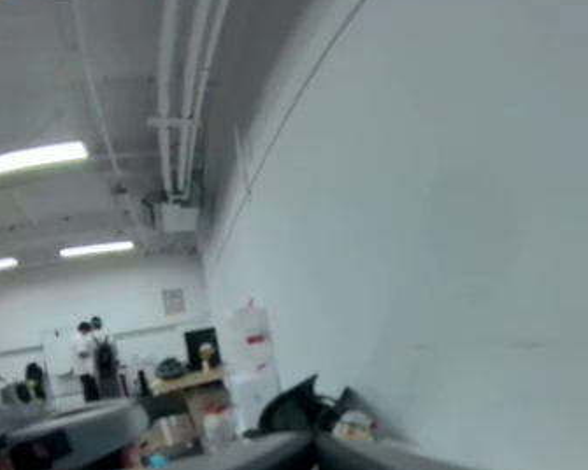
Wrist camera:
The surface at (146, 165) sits 3.5 m from the camera.
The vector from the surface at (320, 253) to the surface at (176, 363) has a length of 2.6 m.
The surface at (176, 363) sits 2.7 m from the camera.
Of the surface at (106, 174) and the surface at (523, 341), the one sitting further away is the surface at (106, 174).
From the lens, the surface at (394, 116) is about 0.7 m away.
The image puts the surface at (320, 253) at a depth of 1.1 m.
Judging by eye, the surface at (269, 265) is 1.7 m from the camera.
